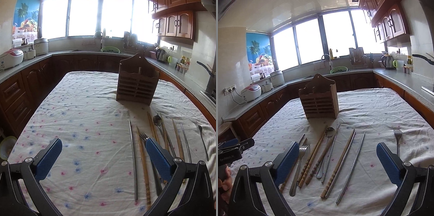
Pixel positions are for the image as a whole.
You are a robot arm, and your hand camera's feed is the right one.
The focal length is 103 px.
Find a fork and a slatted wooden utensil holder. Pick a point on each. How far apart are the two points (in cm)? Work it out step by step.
Fork: pixel (302, 149), depth ~ 28.1 cm
Slatted wooden utensil holder: pixel (320, 105), depth ~ 40.5 cm
Offset across the image ~ 14.7 cm
Depth offset = 40.5 - 28.1 = 12.4 cm
Straight-line distance = sqrt(offset across the image**2 + depth offset**2) = sqrt(14.7**2 + 12.4**2) = 19.2 cm
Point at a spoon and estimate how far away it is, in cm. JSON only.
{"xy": [329, 131], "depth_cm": 32.5}
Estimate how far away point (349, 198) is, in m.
0.15
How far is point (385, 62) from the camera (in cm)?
130.5
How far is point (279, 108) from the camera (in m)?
1.36
